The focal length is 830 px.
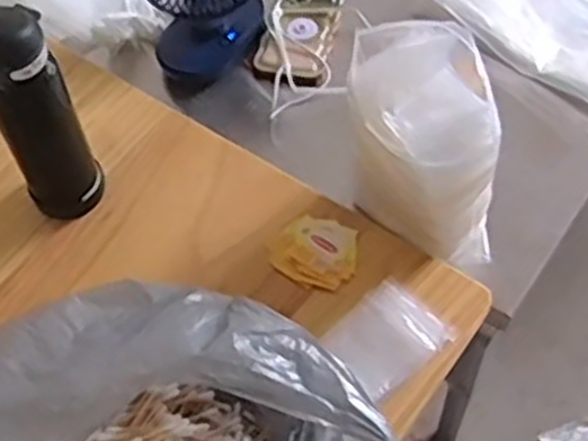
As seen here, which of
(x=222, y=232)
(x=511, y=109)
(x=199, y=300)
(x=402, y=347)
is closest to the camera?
(x=199, y=300)

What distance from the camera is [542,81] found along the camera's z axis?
92.8 cm

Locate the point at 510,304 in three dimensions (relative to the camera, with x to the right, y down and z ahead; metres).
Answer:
(0.207, 0.080, 0.783)

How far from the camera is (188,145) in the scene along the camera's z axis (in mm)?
839

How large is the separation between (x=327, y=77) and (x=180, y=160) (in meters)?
0.222

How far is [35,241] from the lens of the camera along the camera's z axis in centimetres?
78.6

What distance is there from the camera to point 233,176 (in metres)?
0.813

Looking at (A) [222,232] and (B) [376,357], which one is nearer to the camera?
(B) [376,357]

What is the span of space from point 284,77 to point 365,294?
12.45 inches

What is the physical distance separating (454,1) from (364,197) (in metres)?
0.317

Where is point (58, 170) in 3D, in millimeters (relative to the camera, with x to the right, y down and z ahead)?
(-212, -45, 765)

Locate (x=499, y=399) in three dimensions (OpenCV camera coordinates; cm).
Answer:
(30.4, 26.6, 121.3)

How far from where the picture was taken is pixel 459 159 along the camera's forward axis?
1.994 ft

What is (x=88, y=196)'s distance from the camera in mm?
803

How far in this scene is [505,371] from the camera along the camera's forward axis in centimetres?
123.6

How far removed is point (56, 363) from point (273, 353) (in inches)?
5.86

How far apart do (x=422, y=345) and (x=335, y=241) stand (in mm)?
134

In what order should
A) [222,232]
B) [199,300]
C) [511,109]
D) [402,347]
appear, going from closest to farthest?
[199,300], [402,347], [222,232], [511,109]

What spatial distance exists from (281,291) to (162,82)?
0.366m

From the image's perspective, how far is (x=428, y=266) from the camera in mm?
764

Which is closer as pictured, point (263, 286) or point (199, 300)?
point (199, 300)

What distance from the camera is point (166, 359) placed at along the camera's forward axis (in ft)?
1.858

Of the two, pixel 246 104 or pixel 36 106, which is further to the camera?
pixel 246 104
